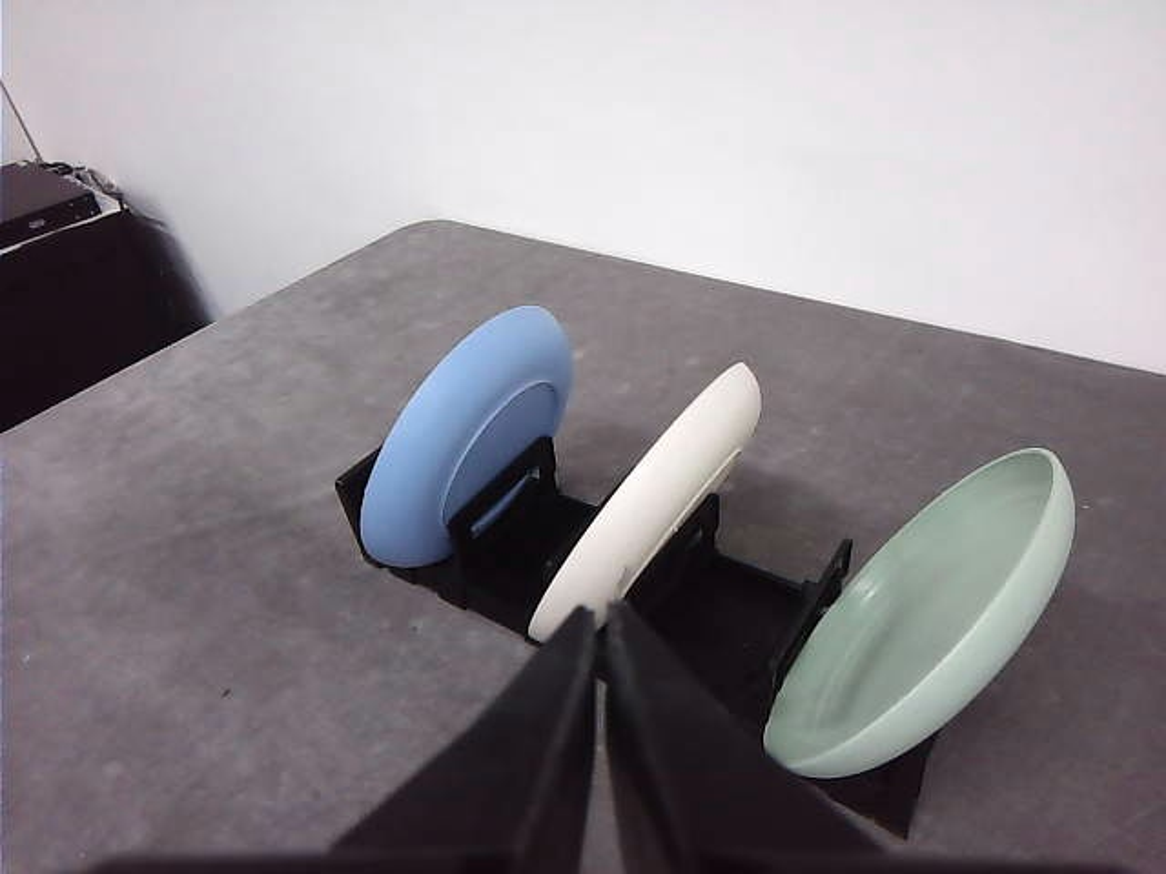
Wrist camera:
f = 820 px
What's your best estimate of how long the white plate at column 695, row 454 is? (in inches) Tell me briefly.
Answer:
It's about 6.9 inches long.
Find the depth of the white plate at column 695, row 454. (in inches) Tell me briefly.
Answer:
I'd estimate 15.8 inches.
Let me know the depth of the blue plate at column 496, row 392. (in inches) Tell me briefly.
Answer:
19.3 inches from the camera.
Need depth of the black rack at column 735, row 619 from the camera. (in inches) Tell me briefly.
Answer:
The camera is 20.7 inches from the black rack at column 735, row 619.
